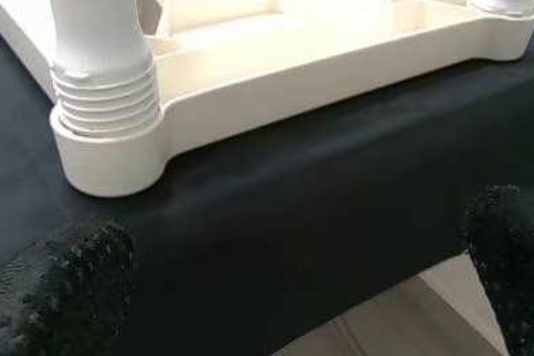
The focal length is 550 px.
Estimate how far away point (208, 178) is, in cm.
29.9
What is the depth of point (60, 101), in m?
0.28
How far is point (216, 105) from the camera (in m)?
0.31
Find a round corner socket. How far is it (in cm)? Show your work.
Pixel: (107, 167)
Edge pixels: (58, 150), (167, 157)
Size in the image = sqrt((167 - 58)^2 + (157 - 150)^2) = 109 px
Physical size: about 5.5 cm
Depth = focal length * physical size / size in the image = 550 * 5.5 / 109 = 27.8 cm
